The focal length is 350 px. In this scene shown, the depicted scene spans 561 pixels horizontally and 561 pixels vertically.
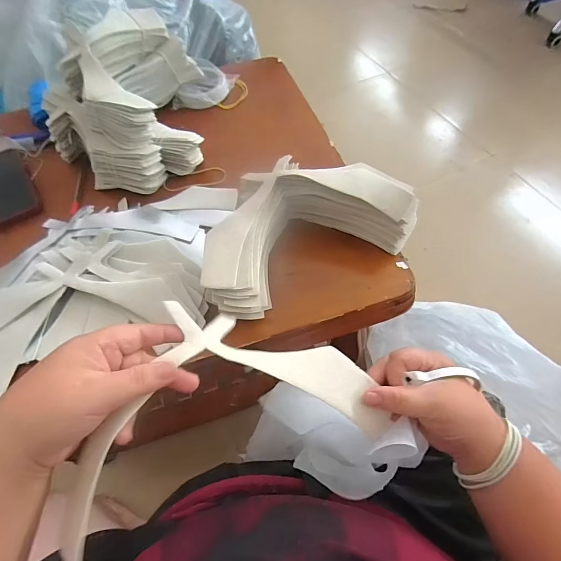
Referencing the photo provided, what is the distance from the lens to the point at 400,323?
76.3 cm

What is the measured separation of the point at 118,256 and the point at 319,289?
27.6 centimetres

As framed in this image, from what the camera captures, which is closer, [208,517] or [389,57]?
[208,517]

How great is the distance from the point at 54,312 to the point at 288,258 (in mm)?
315

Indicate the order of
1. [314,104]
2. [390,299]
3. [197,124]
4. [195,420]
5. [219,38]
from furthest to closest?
[314,104] → [219,38] → [195,420] → [197,124] → [390,299]

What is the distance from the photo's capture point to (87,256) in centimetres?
46.8

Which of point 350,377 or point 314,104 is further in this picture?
point 314,104

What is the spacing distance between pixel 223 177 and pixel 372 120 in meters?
1.154

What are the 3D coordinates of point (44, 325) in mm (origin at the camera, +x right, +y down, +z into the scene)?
(-294, 57, 439)

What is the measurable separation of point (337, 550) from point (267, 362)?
14.5 centimetres

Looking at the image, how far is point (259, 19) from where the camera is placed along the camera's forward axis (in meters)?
2.021

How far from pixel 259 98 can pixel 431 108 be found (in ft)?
5.165

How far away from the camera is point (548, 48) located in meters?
1.602

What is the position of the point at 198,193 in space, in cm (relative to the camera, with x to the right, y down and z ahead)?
(-13.1, -13.8, 56.1)

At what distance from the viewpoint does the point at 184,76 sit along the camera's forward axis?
65.9 centimetres

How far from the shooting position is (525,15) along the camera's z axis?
63.96 inches

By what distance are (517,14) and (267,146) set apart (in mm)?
1801

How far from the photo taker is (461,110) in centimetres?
179.2

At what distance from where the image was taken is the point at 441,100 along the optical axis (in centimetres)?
182.8

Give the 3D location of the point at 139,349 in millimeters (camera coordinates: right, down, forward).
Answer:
(-112, 55, 279)

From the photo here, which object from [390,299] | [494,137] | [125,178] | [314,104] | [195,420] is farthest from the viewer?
[314,104]

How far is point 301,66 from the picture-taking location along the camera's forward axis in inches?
84.27

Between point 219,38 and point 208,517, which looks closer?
point 208,517
